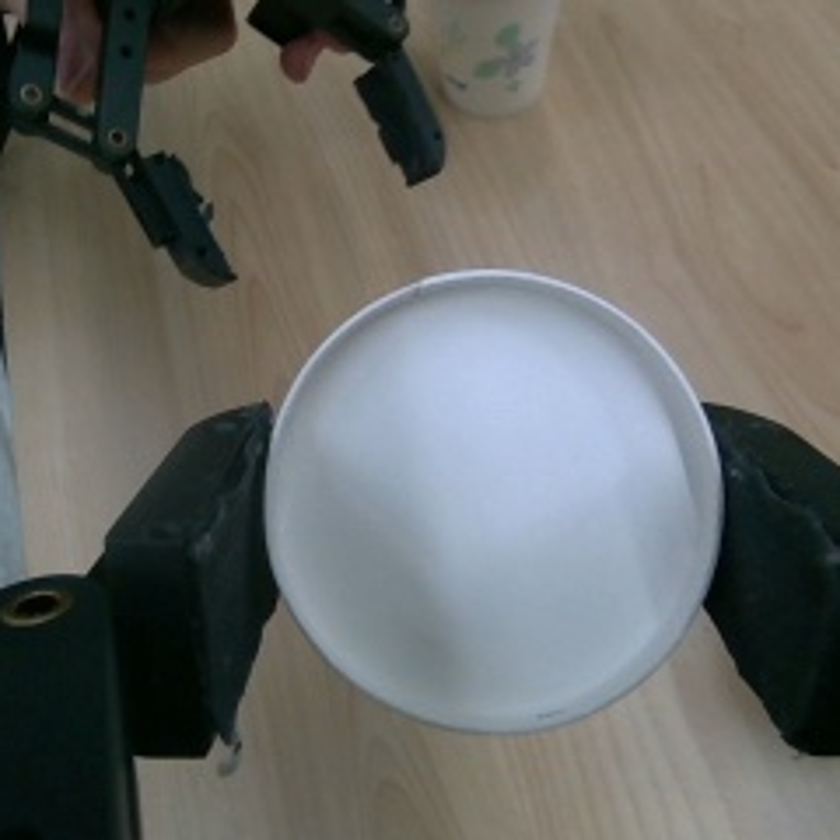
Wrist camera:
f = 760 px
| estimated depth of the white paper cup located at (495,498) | 8.9 centimeters |
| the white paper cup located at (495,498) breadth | 5.1 centimeters |
